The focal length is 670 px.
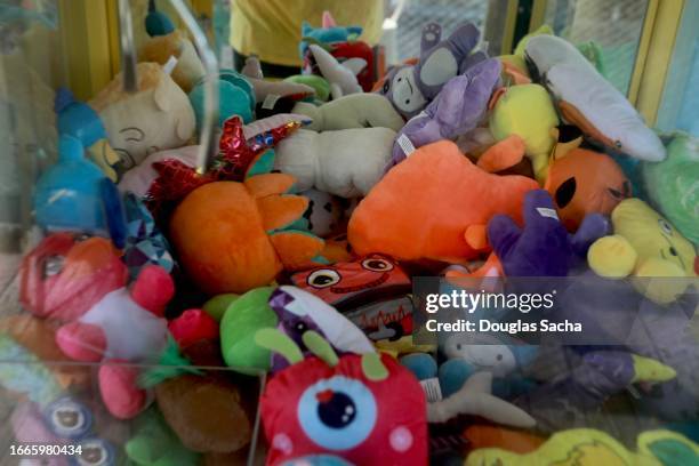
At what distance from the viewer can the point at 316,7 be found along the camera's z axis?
5.99 ft

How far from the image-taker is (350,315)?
0.81 m

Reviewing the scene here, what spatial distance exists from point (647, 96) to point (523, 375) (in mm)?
745

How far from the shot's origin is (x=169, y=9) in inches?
51.8

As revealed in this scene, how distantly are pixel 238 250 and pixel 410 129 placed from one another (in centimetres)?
32

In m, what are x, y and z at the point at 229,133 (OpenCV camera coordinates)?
(-0.17, -0.14, 0.97)

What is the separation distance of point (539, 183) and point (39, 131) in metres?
0.68

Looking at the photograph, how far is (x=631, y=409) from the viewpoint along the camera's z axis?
711 millimetres

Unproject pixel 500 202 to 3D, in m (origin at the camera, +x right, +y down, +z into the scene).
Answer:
(0.21, -0.04, 0.93)

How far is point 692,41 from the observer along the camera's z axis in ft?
3.98

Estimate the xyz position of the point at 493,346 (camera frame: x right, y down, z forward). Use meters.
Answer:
(0.17, 0.13, 0.80)

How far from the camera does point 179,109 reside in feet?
3.17

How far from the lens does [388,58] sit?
201 cm

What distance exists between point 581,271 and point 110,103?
0.65m

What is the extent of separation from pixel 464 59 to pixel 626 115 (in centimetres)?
29

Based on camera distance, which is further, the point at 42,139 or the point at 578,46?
the point at 578,46

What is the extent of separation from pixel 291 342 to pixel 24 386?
27 centimetres

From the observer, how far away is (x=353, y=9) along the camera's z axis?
1832 mm

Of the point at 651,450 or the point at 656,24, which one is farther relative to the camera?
the point at 656,24

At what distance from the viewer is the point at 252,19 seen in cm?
187

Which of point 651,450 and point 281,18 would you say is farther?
point 281,18

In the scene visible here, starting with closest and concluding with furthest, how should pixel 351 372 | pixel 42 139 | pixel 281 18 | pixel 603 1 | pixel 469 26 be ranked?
pixel 351 372, pixel 42 139, pixel 469 26, pixel 603 1, pixel 281 18

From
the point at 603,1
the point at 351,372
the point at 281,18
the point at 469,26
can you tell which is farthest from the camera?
the point at 281,18
